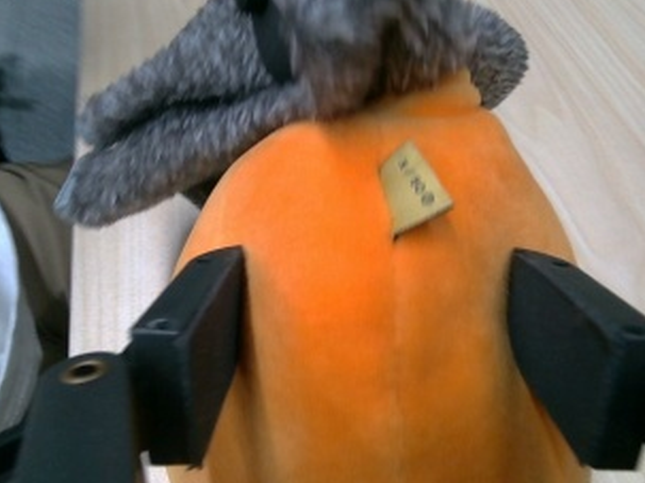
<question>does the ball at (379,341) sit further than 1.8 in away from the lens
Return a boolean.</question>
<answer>True</answer>
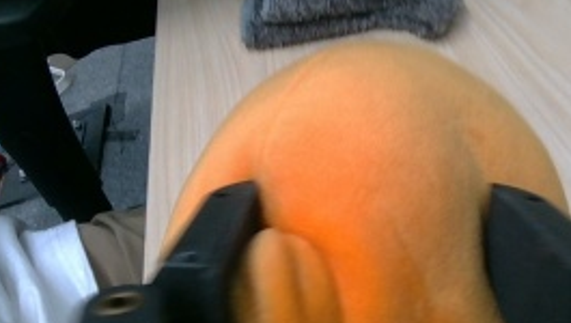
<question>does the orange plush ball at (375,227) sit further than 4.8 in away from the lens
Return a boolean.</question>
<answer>False</answer>
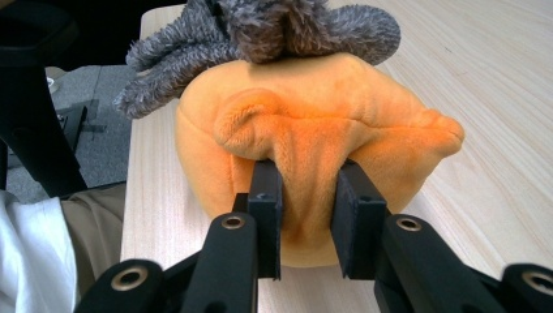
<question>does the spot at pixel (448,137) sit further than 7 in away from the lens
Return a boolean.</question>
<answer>False</answer>
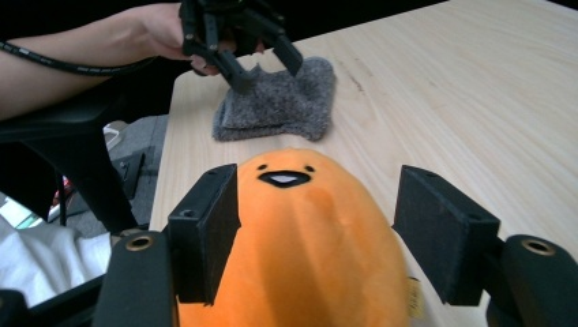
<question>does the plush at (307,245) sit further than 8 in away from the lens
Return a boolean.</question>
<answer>False</answer>
